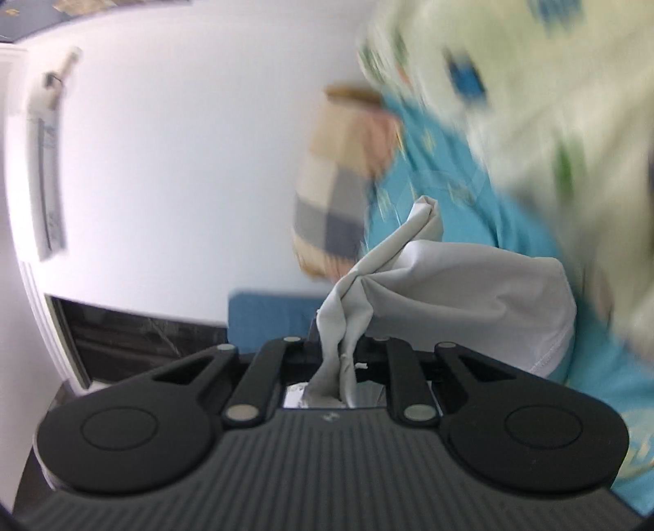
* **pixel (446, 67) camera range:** 27cm.
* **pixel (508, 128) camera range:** 22cm.
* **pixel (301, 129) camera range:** 120cm.
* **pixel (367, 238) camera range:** 102cm.
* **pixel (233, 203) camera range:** 131cm.
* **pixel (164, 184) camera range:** 122cm.
